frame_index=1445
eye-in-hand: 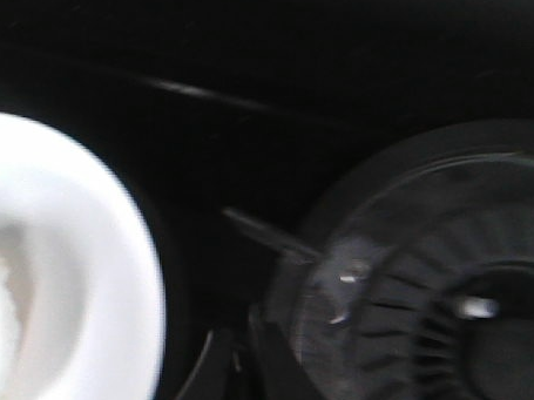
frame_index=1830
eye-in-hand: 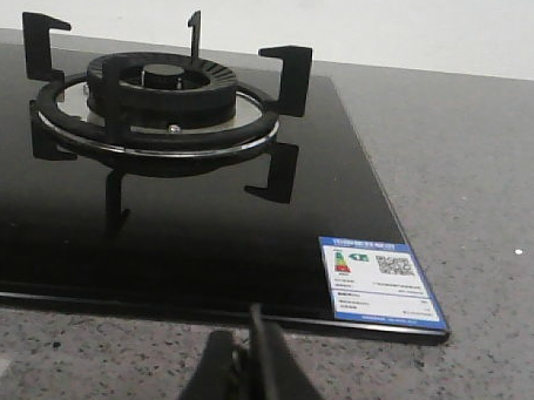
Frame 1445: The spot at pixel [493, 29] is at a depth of 10 inches.
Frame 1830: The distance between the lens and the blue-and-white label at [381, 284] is 10 inches.
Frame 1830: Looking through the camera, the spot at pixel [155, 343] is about 9 inches away.
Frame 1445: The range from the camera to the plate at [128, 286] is 9 inches.
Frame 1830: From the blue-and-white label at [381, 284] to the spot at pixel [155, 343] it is 4 inches.
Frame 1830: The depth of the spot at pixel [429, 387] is 9 inches.
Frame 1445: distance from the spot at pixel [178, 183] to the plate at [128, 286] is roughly 2 inches
